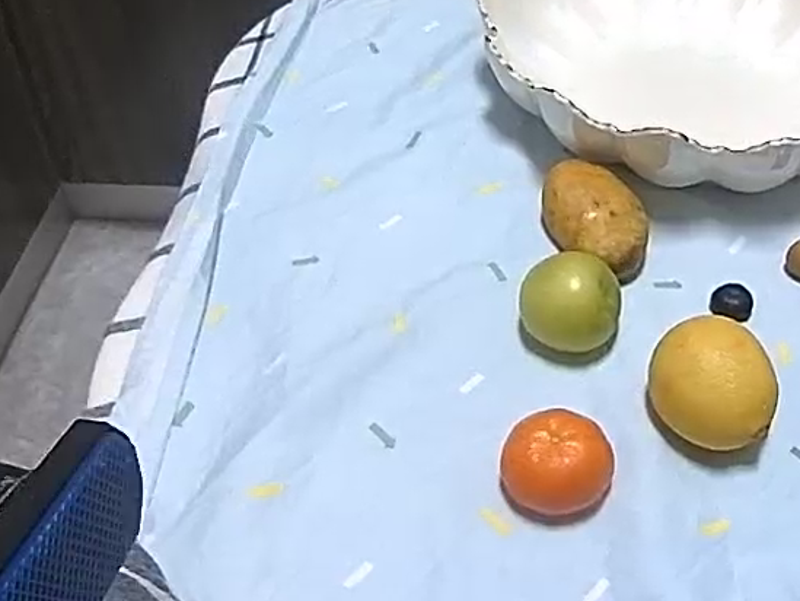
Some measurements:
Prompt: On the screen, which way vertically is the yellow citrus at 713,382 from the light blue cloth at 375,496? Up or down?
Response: Up.

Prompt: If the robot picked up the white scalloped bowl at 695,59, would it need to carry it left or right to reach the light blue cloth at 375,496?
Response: Left.

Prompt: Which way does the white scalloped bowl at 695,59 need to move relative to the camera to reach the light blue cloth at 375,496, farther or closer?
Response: Closer.

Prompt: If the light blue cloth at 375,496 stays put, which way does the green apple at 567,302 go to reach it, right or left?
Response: Left.

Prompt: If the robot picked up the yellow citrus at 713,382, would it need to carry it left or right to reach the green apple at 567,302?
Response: Left.

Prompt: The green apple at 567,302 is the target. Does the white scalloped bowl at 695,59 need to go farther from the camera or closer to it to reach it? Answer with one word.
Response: Closer.

